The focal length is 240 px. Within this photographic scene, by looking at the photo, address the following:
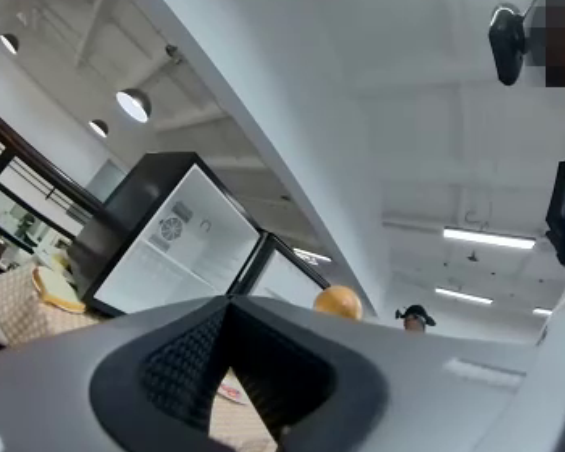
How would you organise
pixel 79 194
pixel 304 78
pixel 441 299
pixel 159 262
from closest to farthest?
pixel 159 262 → pixel 79 194 → pixel 304 78 → pixel 441 299

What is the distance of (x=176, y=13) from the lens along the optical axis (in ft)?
3.394

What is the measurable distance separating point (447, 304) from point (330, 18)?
21.437ft

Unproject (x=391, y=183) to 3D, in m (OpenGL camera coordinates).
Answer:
(1.817, 0.658, -3.946)

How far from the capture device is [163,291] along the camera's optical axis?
2.695 ft

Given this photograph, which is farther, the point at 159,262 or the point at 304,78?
the point at 304,78

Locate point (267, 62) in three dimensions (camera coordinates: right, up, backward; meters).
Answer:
(-0.083, 1.344, -1.727)

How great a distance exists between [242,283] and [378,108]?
297.7 centimetres

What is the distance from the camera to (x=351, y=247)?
3721 millimetres

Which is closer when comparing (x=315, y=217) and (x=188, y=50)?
(x=188, y=50)

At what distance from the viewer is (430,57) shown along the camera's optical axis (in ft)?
6.611

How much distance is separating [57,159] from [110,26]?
3.376 meters

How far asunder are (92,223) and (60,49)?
594.0 cm

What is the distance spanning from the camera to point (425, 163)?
3306mm

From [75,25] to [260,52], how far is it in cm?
422.9

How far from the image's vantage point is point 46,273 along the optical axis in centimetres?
40.3

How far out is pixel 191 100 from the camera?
150.24 inches

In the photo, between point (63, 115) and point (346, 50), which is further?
point (63, 115)

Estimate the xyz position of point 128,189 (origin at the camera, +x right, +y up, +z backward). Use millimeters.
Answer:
(-471, 100, -647)

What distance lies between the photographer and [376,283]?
17.531ft

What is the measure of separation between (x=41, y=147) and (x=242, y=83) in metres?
5.523

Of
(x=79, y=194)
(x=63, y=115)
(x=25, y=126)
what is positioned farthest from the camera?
(x=63, y=115)

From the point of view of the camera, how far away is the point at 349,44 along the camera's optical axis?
2.217 m
